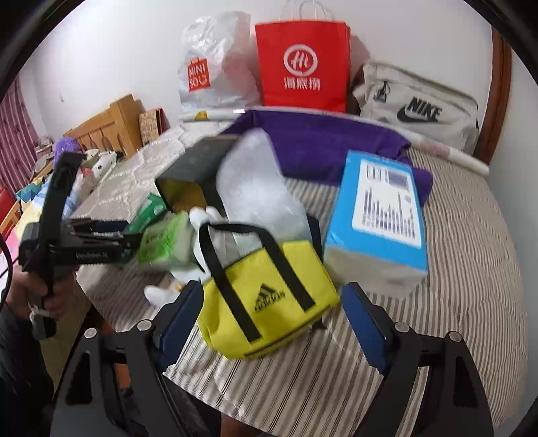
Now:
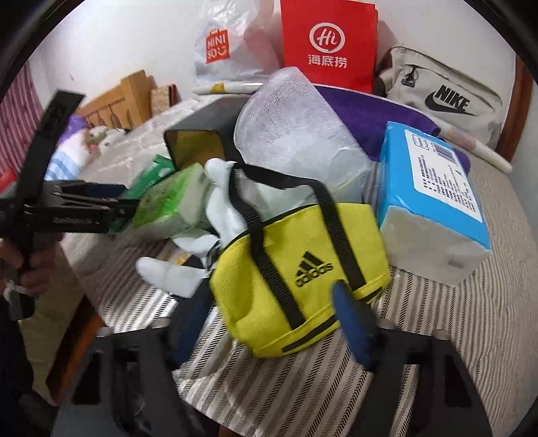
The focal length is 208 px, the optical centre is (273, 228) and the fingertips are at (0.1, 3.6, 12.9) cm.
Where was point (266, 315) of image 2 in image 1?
[229, 332]
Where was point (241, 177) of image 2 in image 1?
[209, 231]
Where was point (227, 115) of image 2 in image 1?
[207, 162]
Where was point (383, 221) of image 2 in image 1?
[325, 253]
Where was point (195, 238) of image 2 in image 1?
[187, 271]
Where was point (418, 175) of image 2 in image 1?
[360, 211]
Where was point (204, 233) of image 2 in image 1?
[194, 267]
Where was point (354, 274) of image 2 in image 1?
[303, 298]
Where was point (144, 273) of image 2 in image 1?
[150, 299]
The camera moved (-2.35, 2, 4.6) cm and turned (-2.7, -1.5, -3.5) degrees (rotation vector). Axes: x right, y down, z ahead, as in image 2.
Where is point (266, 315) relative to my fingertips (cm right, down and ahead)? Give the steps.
In image 1: (229, 332)
Lens distortion: too large to triangulate
Estimated depth ~ 9.8 cm
Right of the camera ~ -0.4 cm
Down from the camera ~ 4.4 cm
From the fingertips = (right, down, depth) - fingertips = (-0.4, 4.4, 9.8) - (0.1, 3.6, 12.9) = (-0.5, 0.8, -3.1) cm
Between the fingers? maybe
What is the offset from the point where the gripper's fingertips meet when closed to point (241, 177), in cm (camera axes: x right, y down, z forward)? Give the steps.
In image 1: (209, 231)
Lens distortion: small
With the camera's turn undone = (209, 231) rotated by (2.7, 1.5, 3.5) degrees = (215, 217)
Shift in y = 217 - 177 = 40 px
Pixels from centre = 217 - 228 = -11 px
Depth = (focal length * move down - pixels from centre * move ahead) / shift = (208 * 2 - (-11) * 4.6) / 40 = (416 - (-50.6)) / 40 = 466.6 / 40 = 11.7 cm
Right of the camera ~ -1.9 cm
Down from the camera ~ -3.0 cm
From the fingertips = (right, down, depth) - fingertips = (-1.9, -3.0, 11.7) - (0.1, 3.6, 12.9) = (-2.0, -6.6, -1.2) cm
Between the fingers? no
